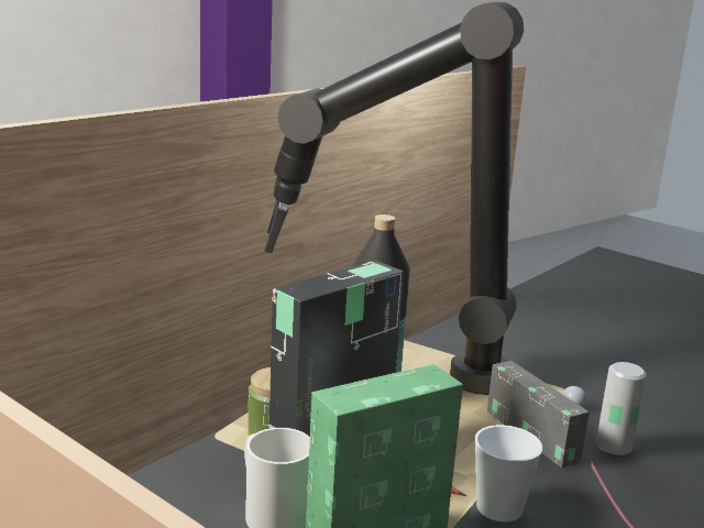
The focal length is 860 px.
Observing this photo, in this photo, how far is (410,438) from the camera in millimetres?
989

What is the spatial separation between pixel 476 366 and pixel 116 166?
0.68m

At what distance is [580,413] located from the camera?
122.5 cm

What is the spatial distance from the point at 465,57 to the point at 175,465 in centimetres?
73.5

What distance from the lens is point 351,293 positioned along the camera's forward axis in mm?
1113

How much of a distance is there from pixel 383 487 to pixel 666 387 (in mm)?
725

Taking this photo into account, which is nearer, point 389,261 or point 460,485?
point 460,485

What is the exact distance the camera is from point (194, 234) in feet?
5.00

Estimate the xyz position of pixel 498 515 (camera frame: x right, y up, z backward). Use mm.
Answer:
(190, -326, -1113)

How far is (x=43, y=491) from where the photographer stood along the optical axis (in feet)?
2.65

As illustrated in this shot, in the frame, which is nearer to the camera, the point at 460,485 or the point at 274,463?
the point at 274,463

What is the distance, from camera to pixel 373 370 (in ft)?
3.90

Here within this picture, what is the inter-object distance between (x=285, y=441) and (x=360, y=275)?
23.8 cm

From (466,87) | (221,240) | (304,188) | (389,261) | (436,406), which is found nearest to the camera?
(436,406)

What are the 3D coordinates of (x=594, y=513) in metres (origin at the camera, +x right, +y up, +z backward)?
(0.324, -0.332, -1.146)

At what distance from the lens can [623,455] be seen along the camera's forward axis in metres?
1.28

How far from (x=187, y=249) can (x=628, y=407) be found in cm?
78.0

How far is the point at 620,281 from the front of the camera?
2.00 meters

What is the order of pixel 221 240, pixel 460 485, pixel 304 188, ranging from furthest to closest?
pixel 304 188 > pixel 221 240 > pixel 460 485

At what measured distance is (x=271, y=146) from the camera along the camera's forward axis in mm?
1614

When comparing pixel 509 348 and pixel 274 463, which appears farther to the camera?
pixel 509 348

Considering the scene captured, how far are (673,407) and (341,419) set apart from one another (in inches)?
29.65

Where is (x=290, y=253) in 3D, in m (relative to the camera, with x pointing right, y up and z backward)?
(-0.124, 0.021, -1.738)
